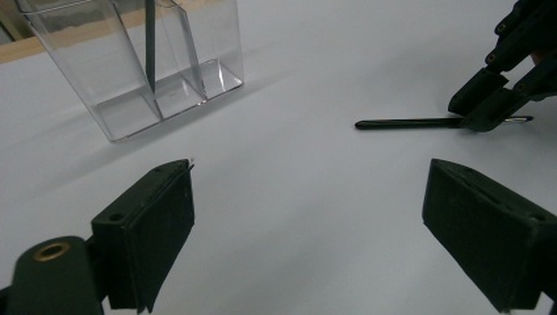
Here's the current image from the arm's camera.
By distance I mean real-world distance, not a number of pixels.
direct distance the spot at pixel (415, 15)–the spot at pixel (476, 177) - 14.4 inches
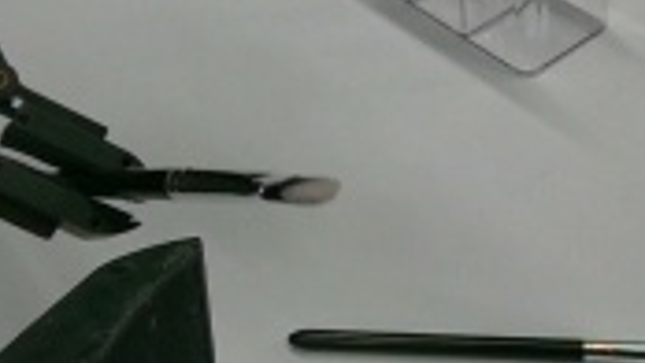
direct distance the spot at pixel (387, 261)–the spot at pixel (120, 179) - 4.5 inches
